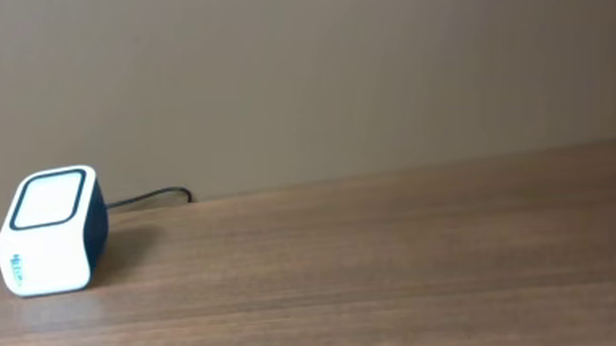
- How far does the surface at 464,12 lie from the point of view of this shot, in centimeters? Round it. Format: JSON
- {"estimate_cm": 57}
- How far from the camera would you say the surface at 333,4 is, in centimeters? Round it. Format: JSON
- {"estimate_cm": 55}
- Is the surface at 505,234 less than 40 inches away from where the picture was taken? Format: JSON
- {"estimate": true}
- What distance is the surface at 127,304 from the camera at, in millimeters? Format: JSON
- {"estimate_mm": 442}
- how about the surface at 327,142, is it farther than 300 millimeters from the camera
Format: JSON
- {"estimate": true}
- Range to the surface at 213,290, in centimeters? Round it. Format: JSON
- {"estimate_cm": 45}
